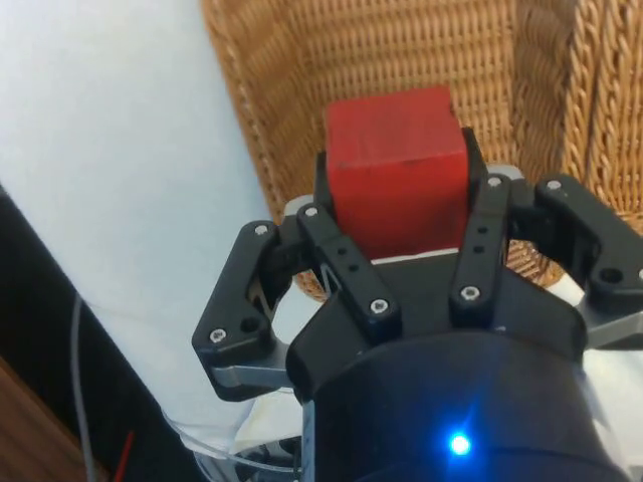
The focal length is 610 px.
### Answer this for the image: point (344, 326) closer to the camera than the basket at pixel (301, 59)? Answer yes or no.
yes

### Which object has the greater depth, point (47, 352) or the red cube at pixel (399, 167)?
point (47, 352)

### Which is further into the scene, point (430, 382) or point (20, 201)?
point (20, 201)

### How far off is point (601, 79) from whoever took this picture in millimeters? No need to be exact. Leave out the unit.
321

### Which one is farther, camera-wise: point (180, 261) or point (617, 75)?
point (180, 261)

